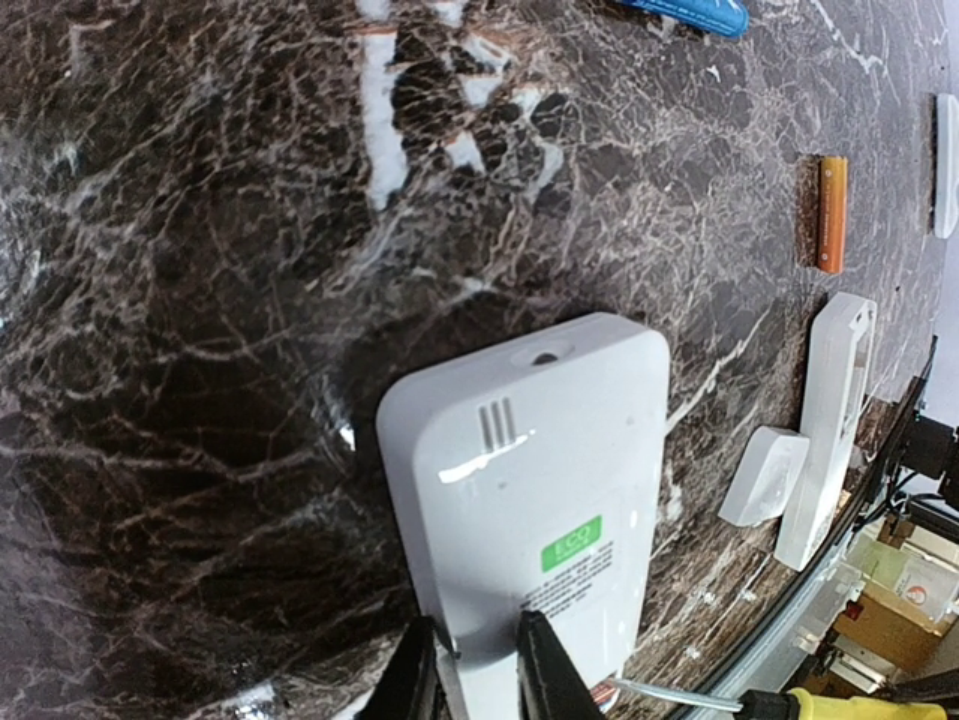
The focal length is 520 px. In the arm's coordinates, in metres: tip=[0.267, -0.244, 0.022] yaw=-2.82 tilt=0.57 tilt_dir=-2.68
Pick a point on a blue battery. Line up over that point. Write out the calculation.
Blue battery: at (717, 21)
Spot straight below the gripper: (447, 598)
Error right in the picture ~ 0.066 m
Error up in the picture ~ 0.121 m
Picture right, in the arm's axes = (cos(yaw), sin(yaw)) = (cos(-2.82), sin(-2.82)) = (-0.949, -0.316)
Picture up, in the arm's axes = (-sin(yaw), cos(yaw)) = (0.316, -0.949)
Move = error right * picture right + error up * picture up = 0.066 * (-0.949, -0.316) + 0.121 * (0.316, -0.949) = (-0.024, -0.136) m
New position = tip + move = (0.267, -0.244) + (-0.024, -0.136) = (0.243, -0.380) m
Distance to move = sqrt((-0.024)**2 + (-0.136)**2) = 0.138 m
Lined up before moving (within 0.02 m)? 0.138 >= 0.02, so no
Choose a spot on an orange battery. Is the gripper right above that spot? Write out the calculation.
Orange battery: at (833, 171)
Spot straight below the gripper: (447, 598)
Error right in the picture ~ 0.154 m
Error up in the picture ~ 0.094 m
Picture right, in the arm's axes = (cos(yaw), sin(yaw)) = (cos(-2.82), sin(-2.82)) = (-0.949, -0.316)
Picture up, in the arm's axes = (-sin(yaw), cos(yaw)) = (0.316, -0.949)
Move = error right * picture right + error up * picture up = 0.154 * (-0.949, -0.316) + 0.094 * (0.316, -0.949) = (-0.116, -0.138) m
New position = tip + move = (0.267, -0.244) + (-0.116, -0.138) = (0.151, -0.382) m
Distance to move = sqrt((-0.116)**2 + (-0.138)**2) = 0.180 m
Lined up (within 0.02 m)? 0.180 >= 0.02, so no
